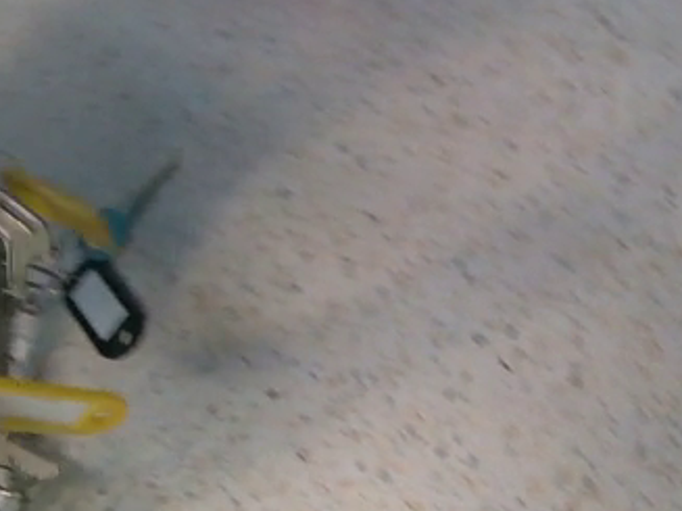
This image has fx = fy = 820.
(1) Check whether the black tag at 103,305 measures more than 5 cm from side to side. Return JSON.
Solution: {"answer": false}
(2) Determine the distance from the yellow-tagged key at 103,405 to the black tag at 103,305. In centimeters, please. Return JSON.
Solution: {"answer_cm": 8.8}
